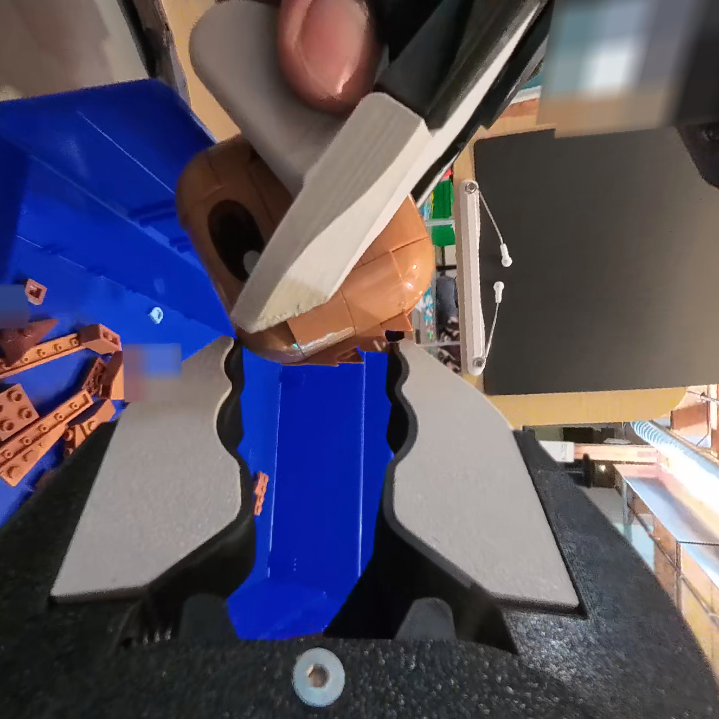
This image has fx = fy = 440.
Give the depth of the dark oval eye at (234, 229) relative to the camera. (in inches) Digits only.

4.6

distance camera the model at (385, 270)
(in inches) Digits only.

4.5

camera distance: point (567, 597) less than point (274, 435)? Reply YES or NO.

YES

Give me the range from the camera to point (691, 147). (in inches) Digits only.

6.1

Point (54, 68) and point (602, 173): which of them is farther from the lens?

point (602, 173)

